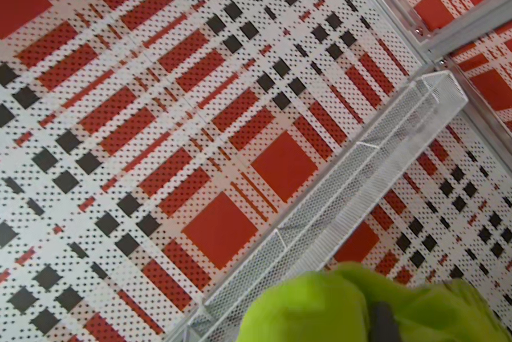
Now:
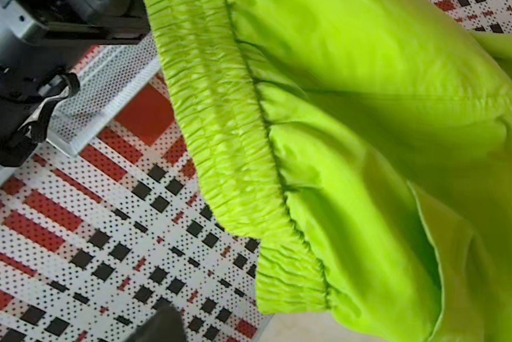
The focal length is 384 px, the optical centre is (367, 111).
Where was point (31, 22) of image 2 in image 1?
out of view
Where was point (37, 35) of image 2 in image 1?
out of view
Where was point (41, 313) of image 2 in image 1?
out of view
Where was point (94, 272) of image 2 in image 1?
out of view
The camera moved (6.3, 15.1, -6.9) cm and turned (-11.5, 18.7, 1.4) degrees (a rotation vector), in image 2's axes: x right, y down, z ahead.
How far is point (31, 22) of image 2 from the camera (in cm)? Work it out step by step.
In image 1: out of view, so can't triangulate
Estimated depth ≈ 19.6 cm
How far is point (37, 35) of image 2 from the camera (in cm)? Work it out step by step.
In image 1: out of view, so can't triangulate
Estimated depth ≈ 20.1 cm
